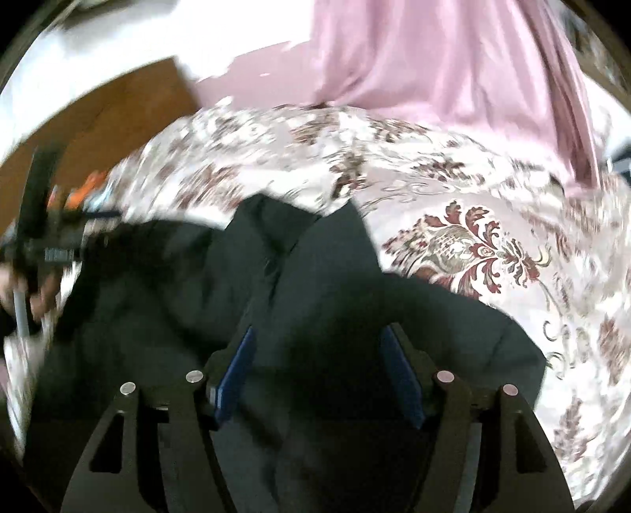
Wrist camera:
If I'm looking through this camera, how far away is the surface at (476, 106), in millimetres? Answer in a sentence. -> Measured from the camera, the surface at (476, 106) is 530 millimetres away.
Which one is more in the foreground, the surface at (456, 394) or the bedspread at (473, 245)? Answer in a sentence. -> Of the bedspread at (473, 245) and the surface at (456, 394), the one nearer the lens is the surface at (456, 394).
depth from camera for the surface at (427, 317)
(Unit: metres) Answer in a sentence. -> The range from the camera to the surface at (427, 317) is 0.168 metres.
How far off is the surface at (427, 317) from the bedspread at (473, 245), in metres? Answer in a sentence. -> Measured in 3D, the distance from the bedspread at (473, 245) to the surface at (427, 317) is 0.126 metres.
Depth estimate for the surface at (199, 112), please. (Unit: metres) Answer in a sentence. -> Looking through the camera, the surface at (199, 112) is about 1.018 metres away.
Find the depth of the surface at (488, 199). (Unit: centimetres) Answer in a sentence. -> From where the picture was taken, the surface at (488, 199) is about 27.1 centimetres away.
